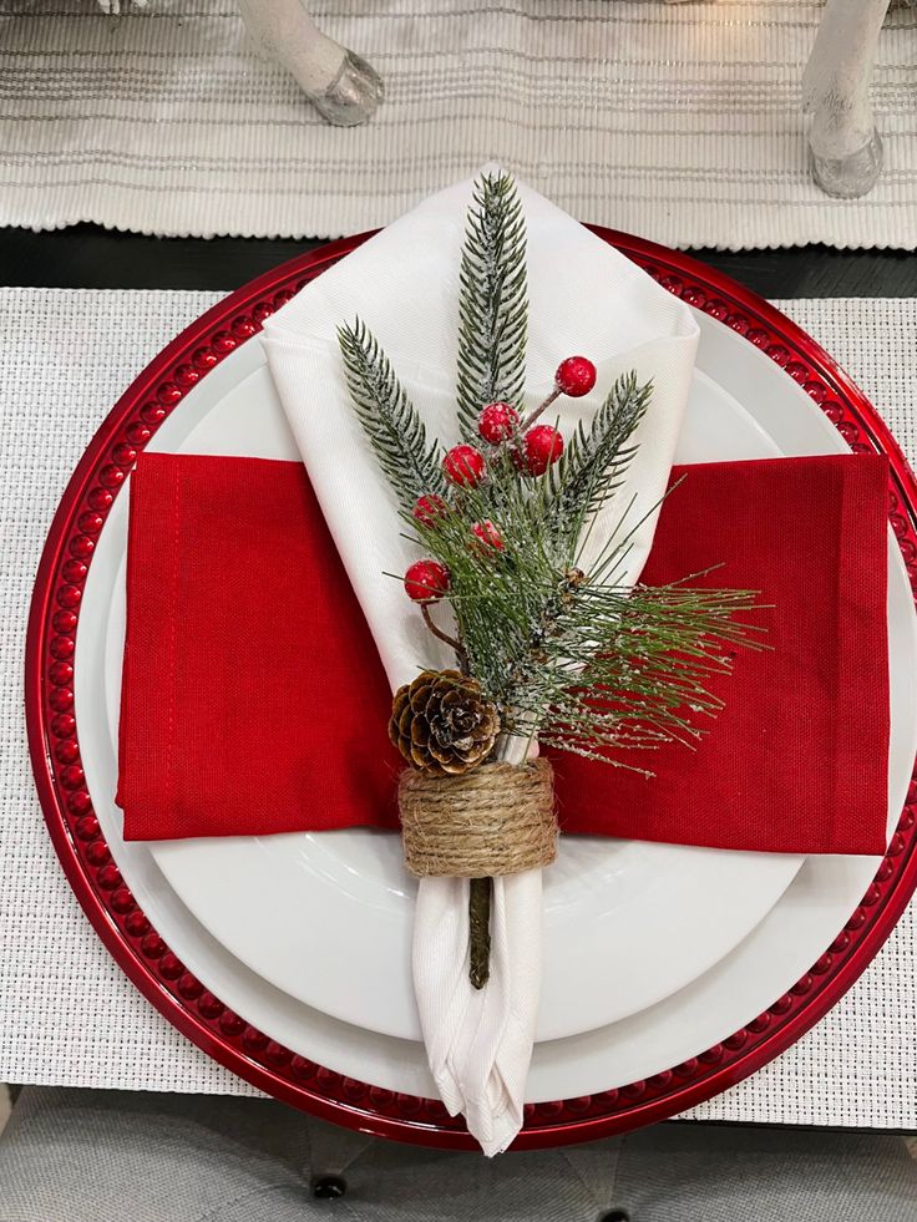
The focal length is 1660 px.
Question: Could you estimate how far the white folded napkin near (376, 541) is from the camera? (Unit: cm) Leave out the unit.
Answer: 59.2

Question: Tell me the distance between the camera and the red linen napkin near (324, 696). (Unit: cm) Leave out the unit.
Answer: 60.8

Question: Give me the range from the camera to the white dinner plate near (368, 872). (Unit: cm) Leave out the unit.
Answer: 60.5

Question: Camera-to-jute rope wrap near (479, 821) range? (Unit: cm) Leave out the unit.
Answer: 56.1

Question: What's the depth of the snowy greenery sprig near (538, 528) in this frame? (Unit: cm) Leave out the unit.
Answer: 54.4

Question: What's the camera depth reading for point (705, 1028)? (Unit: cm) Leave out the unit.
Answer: 61.6

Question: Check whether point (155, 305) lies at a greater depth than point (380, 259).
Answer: Yes

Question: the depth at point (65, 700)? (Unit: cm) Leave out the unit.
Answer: 64.8

